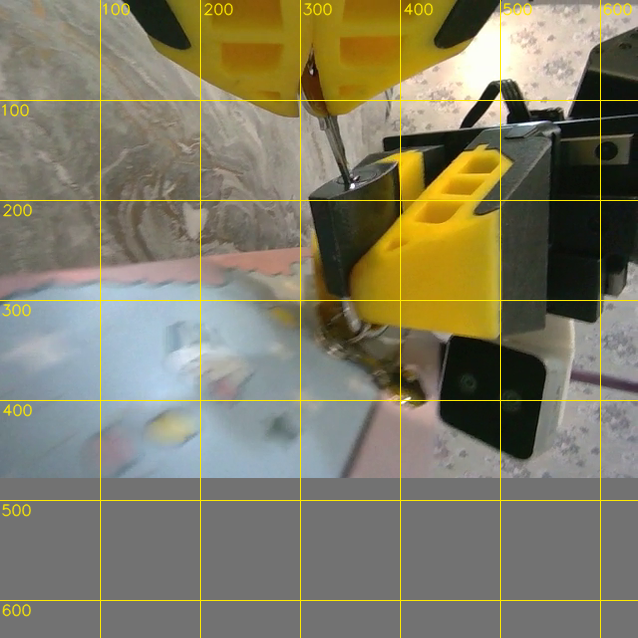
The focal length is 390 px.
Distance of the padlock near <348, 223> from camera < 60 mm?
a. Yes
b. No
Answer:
b
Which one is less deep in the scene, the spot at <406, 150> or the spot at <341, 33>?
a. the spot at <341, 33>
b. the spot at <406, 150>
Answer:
a
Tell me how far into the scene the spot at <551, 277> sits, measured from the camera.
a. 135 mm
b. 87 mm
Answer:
a
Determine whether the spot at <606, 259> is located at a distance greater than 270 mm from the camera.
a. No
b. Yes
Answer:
a
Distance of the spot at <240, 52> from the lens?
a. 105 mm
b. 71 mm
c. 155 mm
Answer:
b
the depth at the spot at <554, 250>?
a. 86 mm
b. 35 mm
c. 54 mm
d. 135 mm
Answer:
d
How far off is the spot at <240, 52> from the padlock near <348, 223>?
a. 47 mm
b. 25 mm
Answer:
a
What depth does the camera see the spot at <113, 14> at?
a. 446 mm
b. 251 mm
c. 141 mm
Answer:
c
